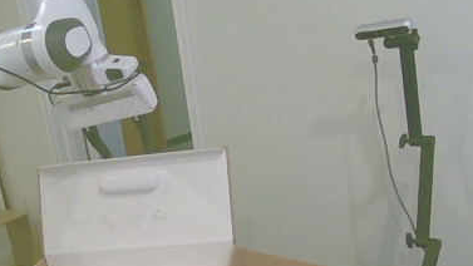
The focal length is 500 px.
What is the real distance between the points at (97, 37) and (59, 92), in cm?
14.5
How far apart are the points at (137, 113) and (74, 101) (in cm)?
12.4
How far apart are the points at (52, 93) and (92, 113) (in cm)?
8.9
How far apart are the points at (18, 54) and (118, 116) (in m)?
0.220
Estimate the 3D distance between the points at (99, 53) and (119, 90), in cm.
7.7
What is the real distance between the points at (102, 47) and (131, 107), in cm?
12.1
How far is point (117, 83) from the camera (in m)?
0.914
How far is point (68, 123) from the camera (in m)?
0.983
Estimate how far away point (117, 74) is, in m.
0.899
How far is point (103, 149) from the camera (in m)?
1.014
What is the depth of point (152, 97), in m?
0.937
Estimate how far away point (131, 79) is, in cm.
90.9
